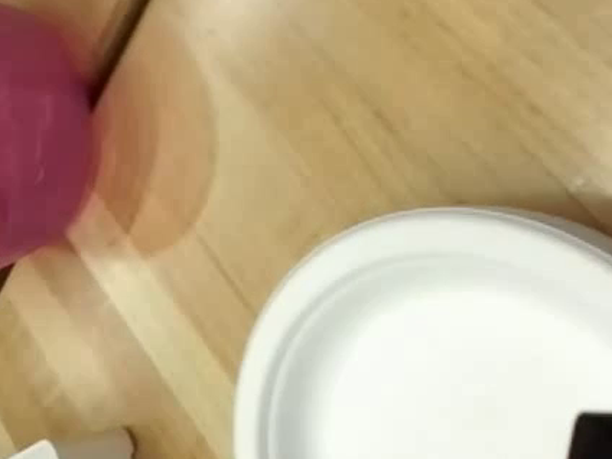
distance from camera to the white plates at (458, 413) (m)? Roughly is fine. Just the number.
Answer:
0.31
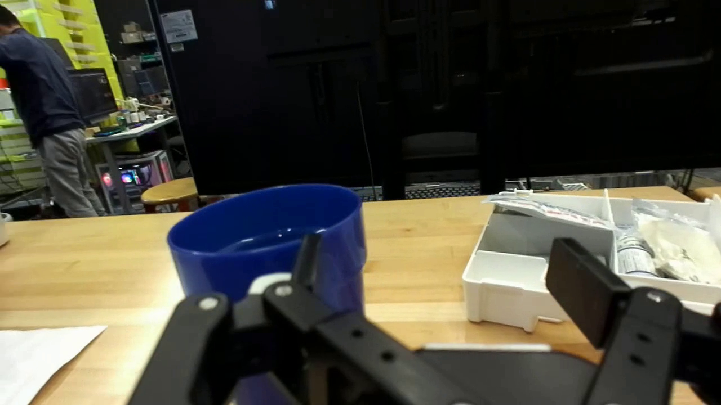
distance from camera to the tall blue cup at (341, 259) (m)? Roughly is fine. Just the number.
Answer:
0.18
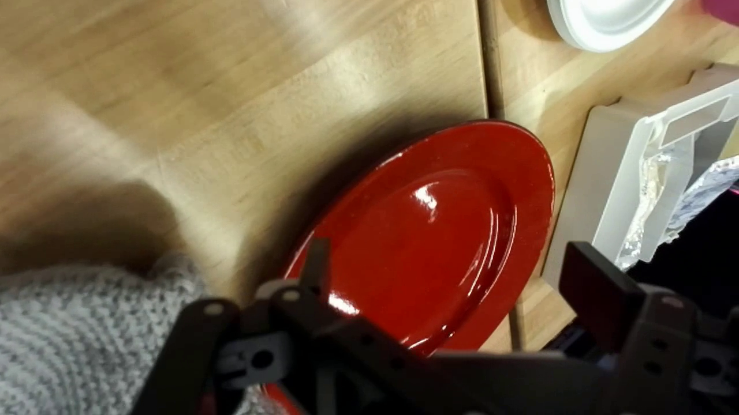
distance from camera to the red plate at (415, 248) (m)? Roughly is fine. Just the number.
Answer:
0.31
